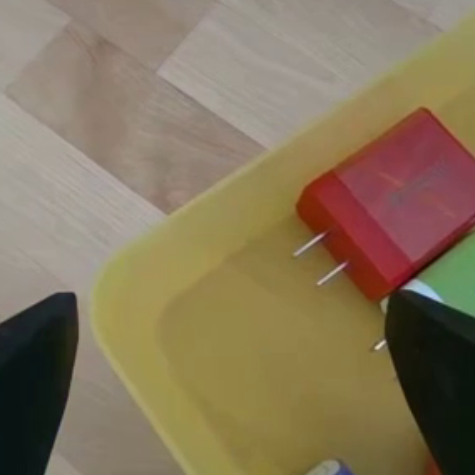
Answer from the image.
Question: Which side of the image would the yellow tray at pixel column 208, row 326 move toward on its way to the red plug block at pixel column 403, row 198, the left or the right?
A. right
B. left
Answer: A

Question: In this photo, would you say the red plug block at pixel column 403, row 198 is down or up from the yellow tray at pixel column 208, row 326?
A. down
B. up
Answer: B

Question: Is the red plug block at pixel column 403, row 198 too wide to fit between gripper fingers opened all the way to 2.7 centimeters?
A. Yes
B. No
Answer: A

